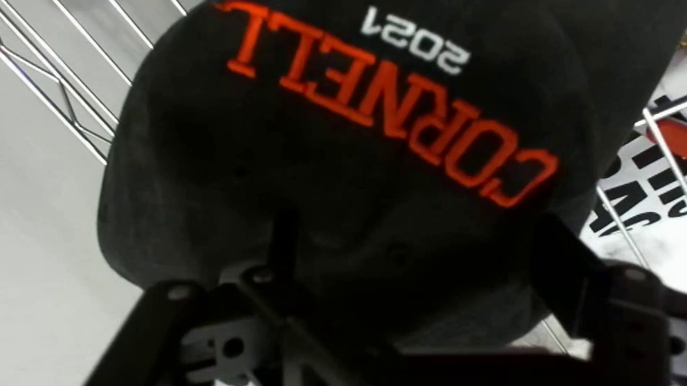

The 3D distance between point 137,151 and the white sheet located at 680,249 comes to twenty-two inches.
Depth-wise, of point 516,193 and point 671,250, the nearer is point 516,193.
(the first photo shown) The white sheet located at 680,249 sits twenty-one inches from the camera.
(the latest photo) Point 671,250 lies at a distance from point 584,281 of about nineteen inches.
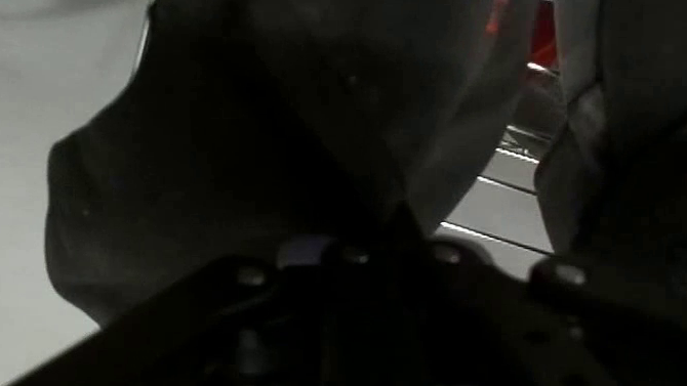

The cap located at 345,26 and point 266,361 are three inches apart.
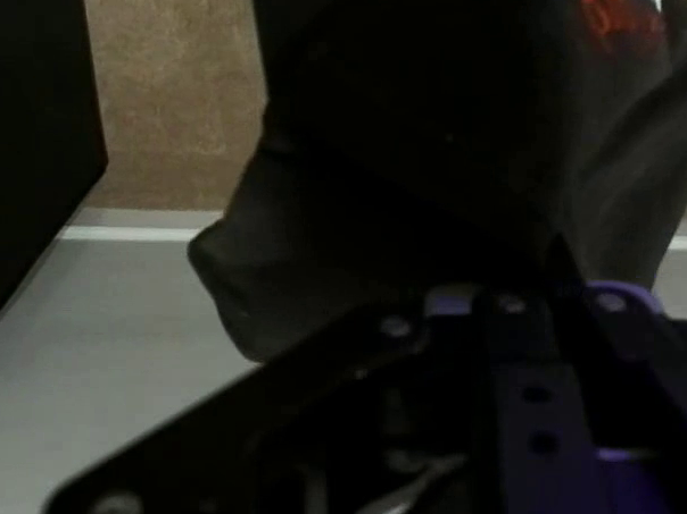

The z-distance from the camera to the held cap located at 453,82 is six inches.
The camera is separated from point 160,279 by fifty-five inches.
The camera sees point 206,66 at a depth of fifty-five inches.
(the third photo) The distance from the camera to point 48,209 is fifty inches.
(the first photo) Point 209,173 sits six inches from the camera.
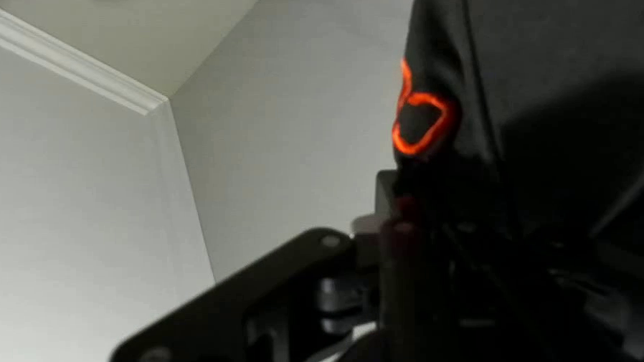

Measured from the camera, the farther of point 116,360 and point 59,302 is point 59,302.
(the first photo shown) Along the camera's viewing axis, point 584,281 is five inches out.
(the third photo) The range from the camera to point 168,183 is sixty inches.
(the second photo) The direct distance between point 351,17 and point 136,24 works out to thirty-seven inches.
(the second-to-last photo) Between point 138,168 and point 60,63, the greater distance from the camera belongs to point 138,168.
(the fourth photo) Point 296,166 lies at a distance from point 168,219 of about fourteen inches.
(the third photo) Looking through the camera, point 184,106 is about fifty-six inches away.
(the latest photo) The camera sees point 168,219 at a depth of forty-eight inches.
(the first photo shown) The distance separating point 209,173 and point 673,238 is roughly twenty-one inches.
